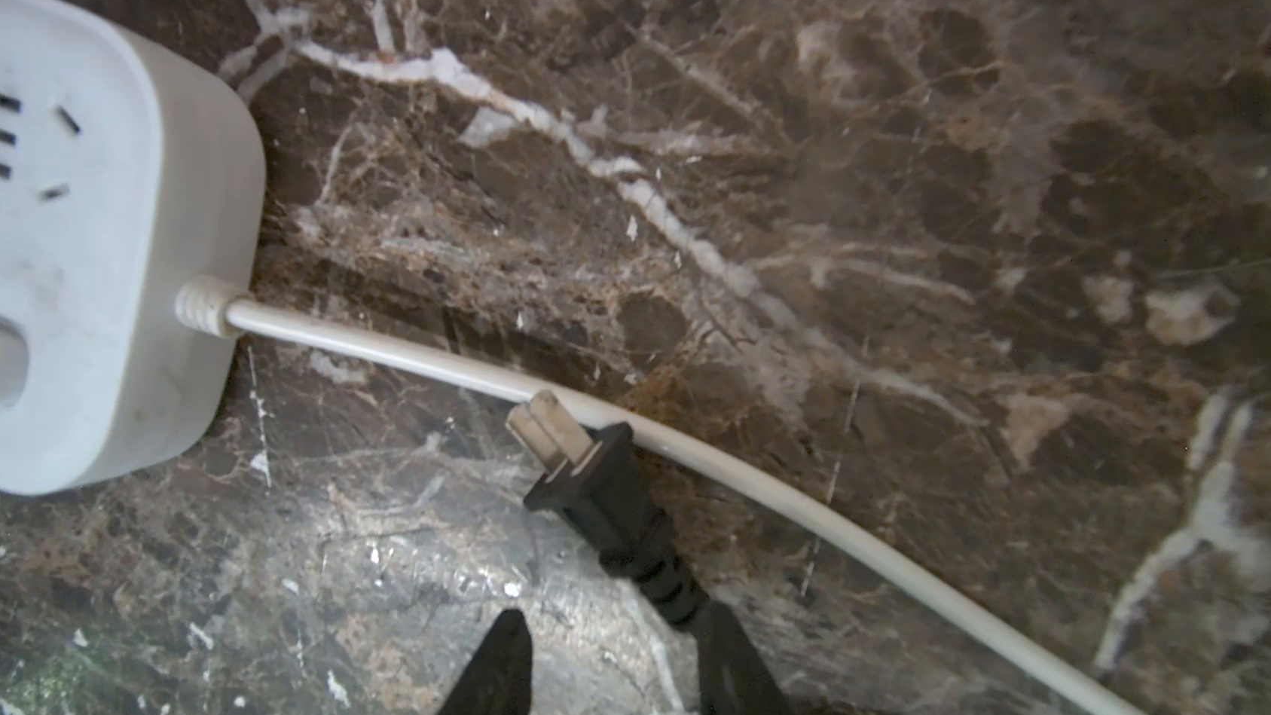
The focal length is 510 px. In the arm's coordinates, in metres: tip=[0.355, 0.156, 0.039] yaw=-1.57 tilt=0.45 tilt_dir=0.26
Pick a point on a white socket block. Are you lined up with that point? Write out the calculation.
White socket block: at (84, 193)
Spot straight below the gripper: (629, 568)
Error right in the image ≈ -0.108 m
Error up in the image ≈ 0.078 m
Image right, in the arm's axes = (cos(yaw), sin(yaw)) = (cos(-1.57), sin(-1.57)) = (0.001, -1.000)
Image up, in the arm's axes = (-sin(yaw), cos(yaw)) = (1.000, 0.001)
Move = error right × image right + error up × image up = -0.108 × (0.001, -1.000) + 0.078 × (1.000, 0.001) = (0.078, 0.108) m
Target = tip + move = (0.355, 0.156) + (0.078, 0.108) = (0.433, 0.264) m
Distance to move = √(0.078² + 0.108²) = 0.133 m
Lined up (within 0.02 m)? 0.133 ≥ 0.02, so no
